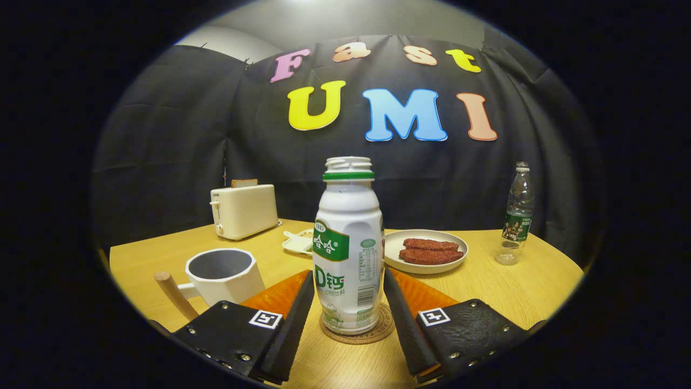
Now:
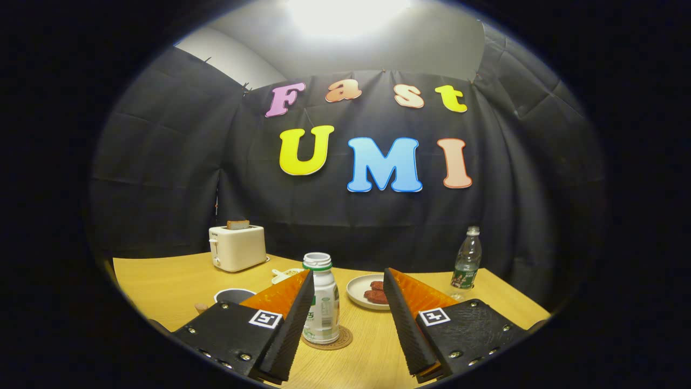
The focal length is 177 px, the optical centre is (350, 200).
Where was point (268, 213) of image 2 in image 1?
[279, 173]
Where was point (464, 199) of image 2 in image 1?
[491, 152]
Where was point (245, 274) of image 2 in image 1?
[253, 241]
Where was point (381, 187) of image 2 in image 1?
[403, 135]
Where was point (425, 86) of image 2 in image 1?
[435, 48]
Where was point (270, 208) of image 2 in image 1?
[281, 168]
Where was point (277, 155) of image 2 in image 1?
[285, 114]
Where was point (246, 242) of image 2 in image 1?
[253, 201]
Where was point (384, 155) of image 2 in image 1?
[403, 105]
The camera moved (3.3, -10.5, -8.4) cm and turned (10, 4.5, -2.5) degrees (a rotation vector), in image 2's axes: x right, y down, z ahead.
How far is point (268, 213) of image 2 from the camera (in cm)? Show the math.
Match in image 1: (279, 173)
Lens distortion: too large to triangulate
Depth by eye ≈ 93.5 cm
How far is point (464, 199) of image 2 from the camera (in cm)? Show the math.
Match in image 1: (491, 152)
Lens distortion: too large to triangulate
Depth by eye ≈ 76.1 cm
